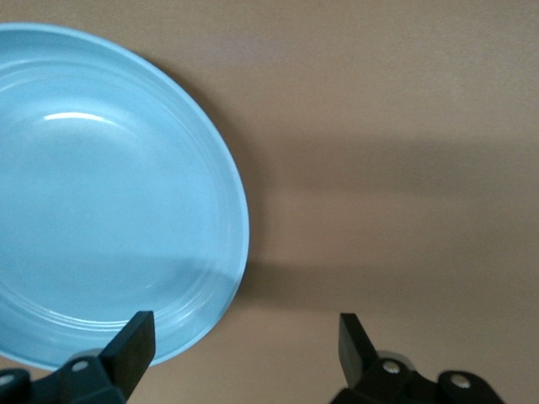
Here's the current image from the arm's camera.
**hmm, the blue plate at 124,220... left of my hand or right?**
Left for the blue plate at 124,220.

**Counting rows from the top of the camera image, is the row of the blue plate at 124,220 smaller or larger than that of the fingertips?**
The row number is smaller for the blue plate at 124,220.

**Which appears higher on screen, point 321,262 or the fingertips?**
In the image, point 321,262 appears higher than the fingertips.

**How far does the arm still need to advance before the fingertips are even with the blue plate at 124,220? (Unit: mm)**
36 millimeters in the pointing direction.

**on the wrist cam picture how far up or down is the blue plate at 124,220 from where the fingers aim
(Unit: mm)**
45 millimeters up in the tool frame.

